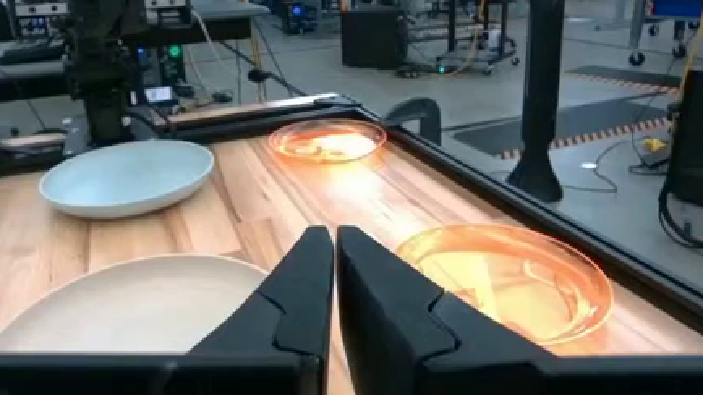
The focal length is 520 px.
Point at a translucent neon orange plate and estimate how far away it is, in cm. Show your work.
Position in the image: (316, 141)
Opposite edges: (269, 141), (384, 141)
Size in the image = 384 - 269 = 115 px
Real size ≈ 15.7 cm
Depth = focal length · real size / size in the image = 520 · 15.7 / 115 = 71.0 cm
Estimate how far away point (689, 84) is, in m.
1.968
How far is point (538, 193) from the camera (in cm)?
226.8
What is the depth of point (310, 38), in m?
5.968
